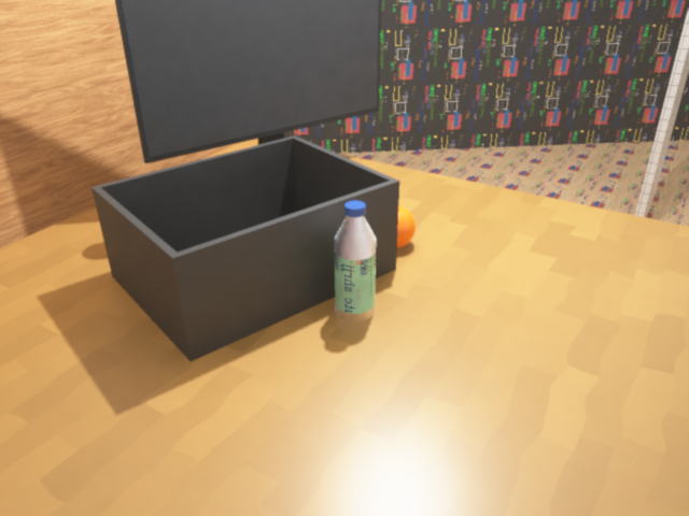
Of the bottle at pixel (354, 266) and the monitor at pixel (245, 69), which sits deeper in the scene?

the monitor

Of the spot at pixel (129, 33) and the spot at pixel (143, 472), which sits deeper in the scene?

the spot at pixel (129, 33)

Of the spot at pixel (121, 187) and the spot at pixel (481, 481), which sits deeper in the scene?

the spot at pixel (121, 187)

Of the spot at pixel (299, 305) and the spot at pixel (222, 240), which sits deeper in the scene?

the spot at pixel (299, 305)

depth from camera for the spot at pixel (337, 223)
Give it in centimeters. Round it.

about 94 cm

